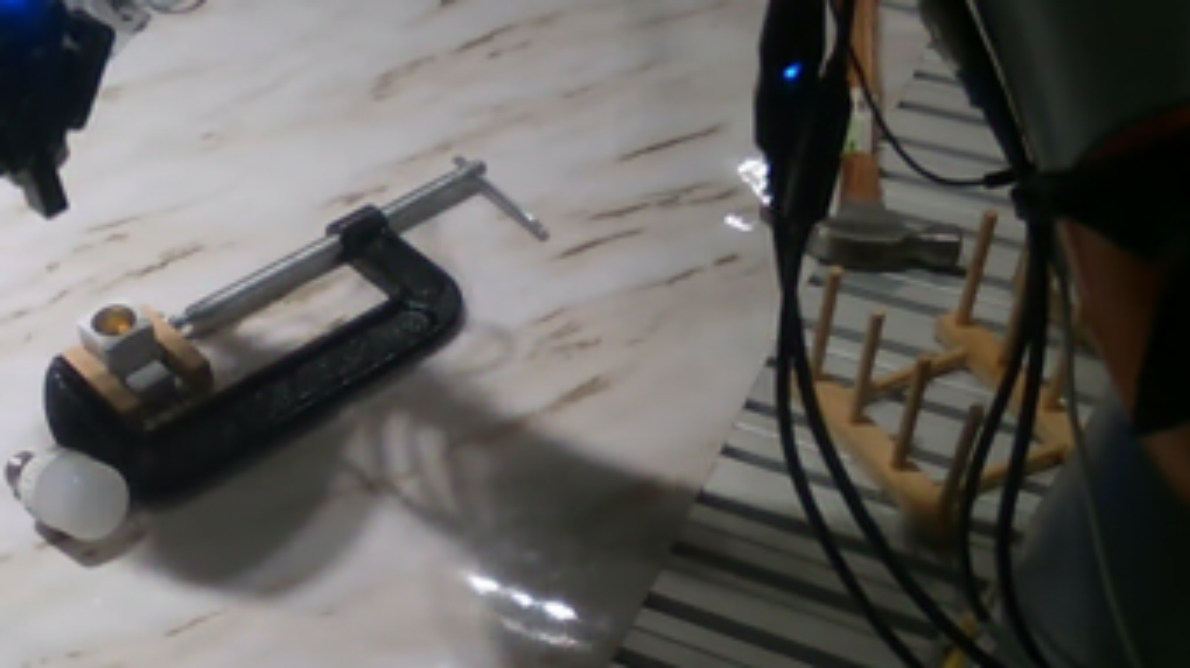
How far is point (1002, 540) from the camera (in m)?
0.722
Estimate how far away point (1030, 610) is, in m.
0.690
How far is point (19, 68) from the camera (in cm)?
82.1
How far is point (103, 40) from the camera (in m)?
0.845
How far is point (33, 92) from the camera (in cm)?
83.4
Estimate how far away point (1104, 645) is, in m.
0.662
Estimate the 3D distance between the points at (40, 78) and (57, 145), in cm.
4.5
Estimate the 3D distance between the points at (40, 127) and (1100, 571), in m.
0.563
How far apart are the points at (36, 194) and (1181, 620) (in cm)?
60.0
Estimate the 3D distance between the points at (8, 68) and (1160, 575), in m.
0.589
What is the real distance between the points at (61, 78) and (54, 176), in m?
0.052
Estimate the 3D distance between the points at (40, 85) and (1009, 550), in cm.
52.6
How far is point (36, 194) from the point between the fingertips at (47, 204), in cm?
2.4
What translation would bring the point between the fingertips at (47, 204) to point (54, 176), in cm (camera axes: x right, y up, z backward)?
0.9, 1.1, 2.2
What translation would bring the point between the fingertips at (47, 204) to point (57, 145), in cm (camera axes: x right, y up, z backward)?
1.3, 2.5, 3.5
